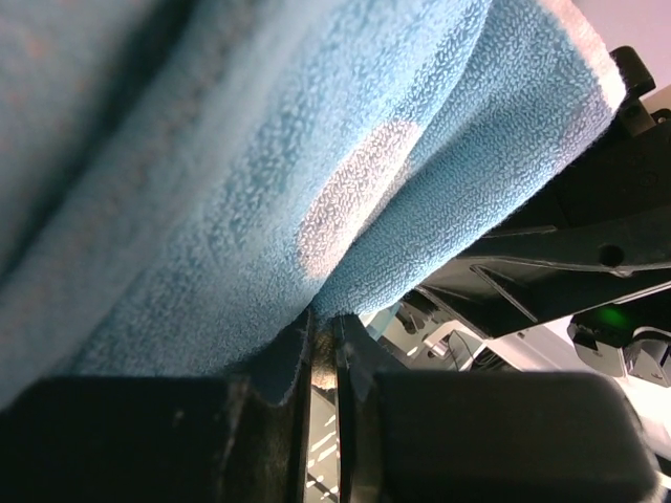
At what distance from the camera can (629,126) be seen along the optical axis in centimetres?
16.9

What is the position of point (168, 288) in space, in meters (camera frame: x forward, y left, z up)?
(0.094, 0.038, -0.008)

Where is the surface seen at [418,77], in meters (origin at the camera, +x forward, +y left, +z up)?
(0.103, -0.021, 0.045)

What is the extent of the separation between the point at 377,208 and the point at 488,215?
3.5 cm

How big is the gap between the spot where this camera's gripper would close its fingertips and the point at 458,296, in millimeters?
73

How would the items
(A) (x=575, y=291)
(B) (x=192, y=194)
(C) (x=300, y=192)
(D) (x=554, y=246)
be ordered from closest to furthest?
(B) (x=192, y=194), (C) (x=300, y=192), (D) (x=554, y=246), (A) (x=575, y=291)

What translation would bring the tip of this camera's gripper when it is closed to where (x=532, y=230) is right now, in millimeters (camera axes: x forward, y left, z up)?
(11, -80, 28)

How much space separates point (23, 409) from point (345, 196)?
0.300ft

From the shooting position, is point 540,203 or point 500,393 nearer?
point 500,393

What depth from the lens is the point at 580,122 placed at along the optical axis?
116 mm

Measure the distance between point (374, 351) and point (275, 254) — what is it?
0.127ft

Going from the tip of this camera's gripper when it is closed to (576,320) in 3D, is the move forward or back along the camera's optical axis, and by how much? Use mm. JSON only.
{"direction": "forward", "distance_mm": 125}

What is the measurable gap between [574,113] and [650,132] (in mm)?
76

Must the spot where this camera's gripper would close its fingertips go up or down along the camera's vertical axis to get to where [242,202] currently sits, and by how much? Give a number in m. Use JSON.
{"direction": "up", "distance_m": 0.030}

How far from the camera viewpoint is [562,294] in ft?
0.578

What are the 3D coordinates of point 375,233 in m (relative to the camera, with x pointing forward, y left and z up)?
(0.126, -0.012, 0.006)

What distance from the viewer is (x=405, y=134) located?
11.2 centimetres

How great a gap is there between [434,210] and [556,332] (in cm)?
41.9

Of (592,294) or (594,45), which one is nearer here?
(594,45)

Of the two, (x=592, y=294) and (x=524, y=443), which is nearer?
(x=524, y=443)

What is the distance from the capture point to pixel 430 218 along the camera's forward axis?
12.3 centimetres

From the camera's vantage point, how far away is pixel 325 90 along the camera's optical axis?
3.55 inches

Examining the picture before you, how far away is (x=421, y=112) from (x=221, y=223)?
0.197 feet

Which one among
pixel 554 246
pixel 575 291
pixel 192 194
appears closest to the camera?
pixel 192 194

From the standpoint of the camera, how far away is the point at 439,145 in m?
0.125

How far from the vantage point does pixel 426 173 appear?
125 mm

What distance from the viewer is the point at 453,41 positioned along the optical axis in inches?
3.86
